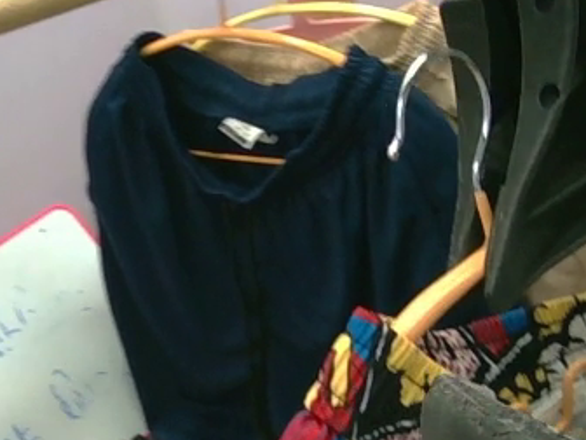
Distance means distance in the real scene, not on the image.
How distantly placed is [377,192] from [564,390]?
26.7 cm

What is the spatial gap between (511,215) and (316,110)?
34.5cm

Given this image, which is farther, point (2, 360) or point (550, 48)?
point (2, 360)

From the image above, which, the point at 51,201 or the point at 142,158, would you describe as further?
the point at 51,201

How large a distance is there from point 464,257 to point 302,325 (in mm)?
416

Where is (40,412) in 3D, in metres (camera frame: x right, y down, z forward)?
(-0.290, 0.221, 0.826)

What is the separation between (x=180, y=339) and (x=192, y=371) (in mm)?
41

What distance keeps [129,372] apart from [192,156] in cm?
31.7

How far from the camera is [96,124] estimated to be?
728 millimetres

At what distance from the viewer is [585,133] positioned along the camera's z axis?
303 mm

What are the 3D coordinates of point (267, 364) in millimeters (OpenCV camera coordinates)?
(-27, 145, 754)

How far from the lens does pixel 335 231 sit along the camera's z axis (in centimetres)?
63.5

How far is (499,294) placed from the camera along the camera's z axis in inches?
11.44

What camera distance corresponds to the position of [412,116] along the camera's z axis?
56.8 centimetres

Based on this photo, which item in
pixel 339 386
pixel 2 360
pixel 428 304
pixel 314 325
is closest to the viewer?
pixel 339 386

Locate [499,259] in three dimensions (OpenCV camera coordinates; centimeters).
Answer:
(7.6, 1.5, 28.9)

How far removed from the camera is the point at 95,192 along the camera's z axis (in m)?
0.76

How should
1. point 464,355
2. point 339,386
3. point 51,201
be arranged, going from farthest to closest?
1. point 51,201
2. point 464,355
3. point 339,386

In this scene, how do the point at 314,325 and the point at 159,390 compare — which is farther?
the point at 159,390

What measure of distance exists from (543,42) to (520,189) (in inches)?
2.08

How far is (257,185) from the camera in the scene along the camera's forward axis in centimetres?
65.9

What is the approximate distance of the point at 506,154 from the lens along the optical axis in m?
0.31

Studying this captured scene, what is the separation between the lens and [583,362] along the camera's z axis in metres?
0.37
